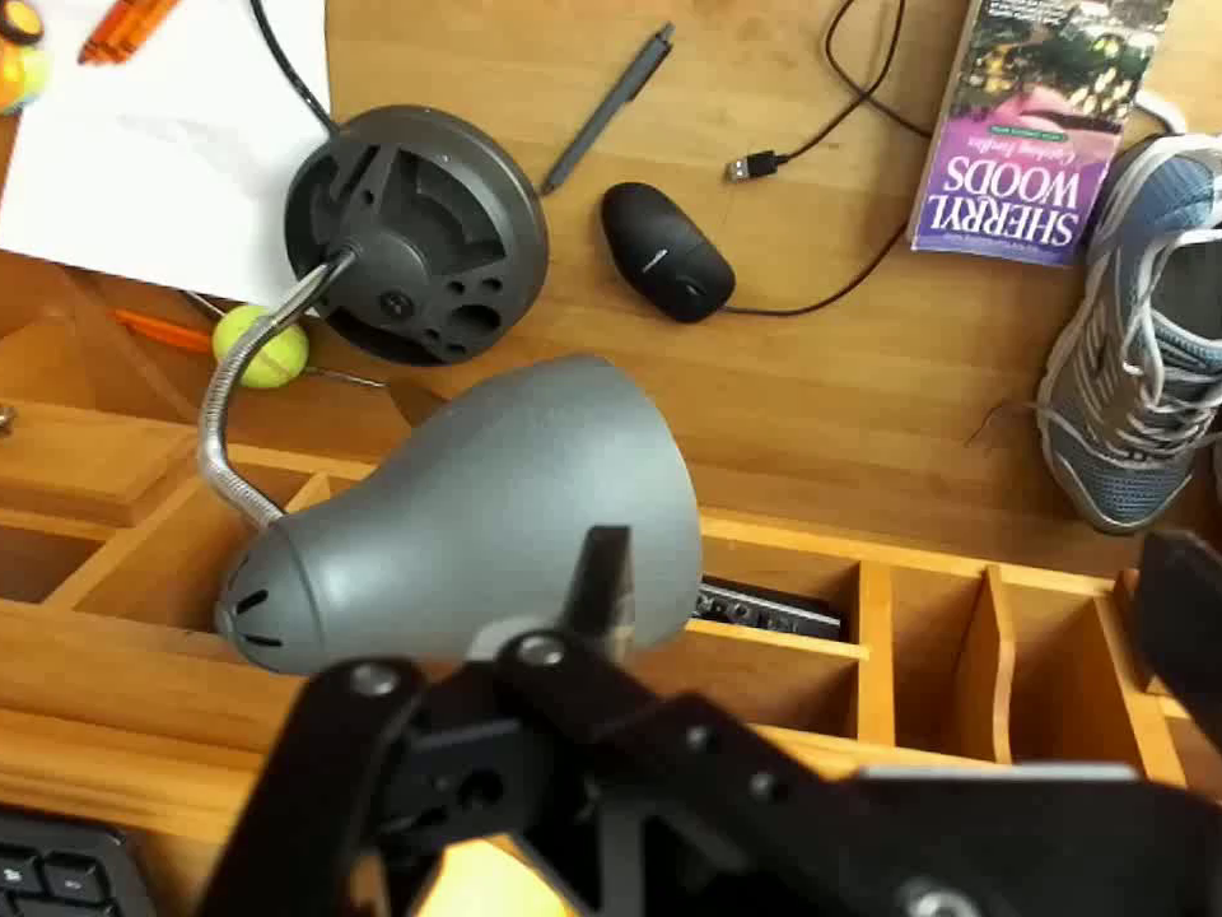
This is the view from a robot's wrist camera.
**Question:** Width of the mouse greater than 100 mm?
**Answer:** no

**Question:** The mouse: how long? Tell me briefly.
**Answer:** The longest visible dimension of the mouse is 107 mm.

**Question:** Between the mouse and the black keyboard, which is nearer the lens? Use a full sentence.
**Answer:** Between the mouse and the black keyboard, the nearer to the camera turns out to be the black keyboard.

